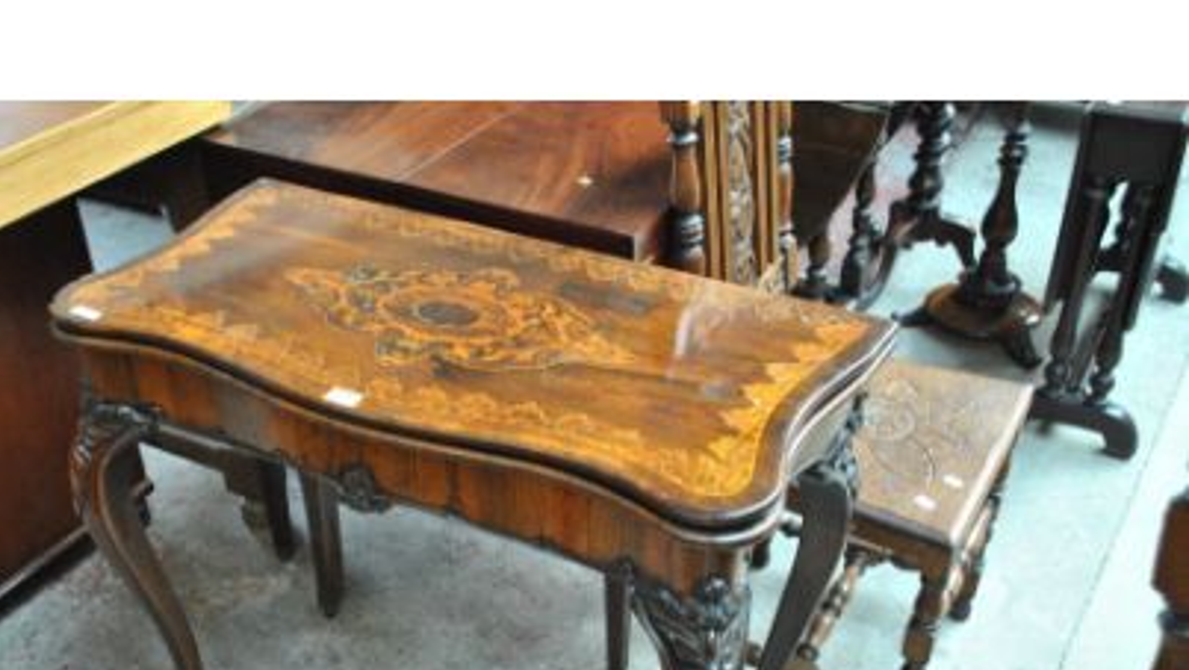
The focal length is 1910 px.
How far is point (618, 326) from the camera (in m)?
2.128
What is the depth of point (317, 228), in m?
2.366
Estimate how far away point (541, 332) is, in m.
2.117
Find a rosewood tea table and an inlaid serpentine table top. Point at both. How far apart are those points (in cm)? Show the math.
Rosewood tea table: pixel (485, 426), depth ≈ 196.3 cm
Inlaid serpentine table top: pixel (491, 346), depth ≈ 209.1 cm
Difference across the image ≈ 9.7 cm
Depth difference = 209.1 - 196.3 = 12.8 cm
Distance = √(difference across the image² + depth difference²) = √(9.7² + 12.8²) = 16.1 cm
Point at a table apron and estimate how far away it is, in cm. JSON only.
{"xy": [441, 473], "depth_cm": 202.4}
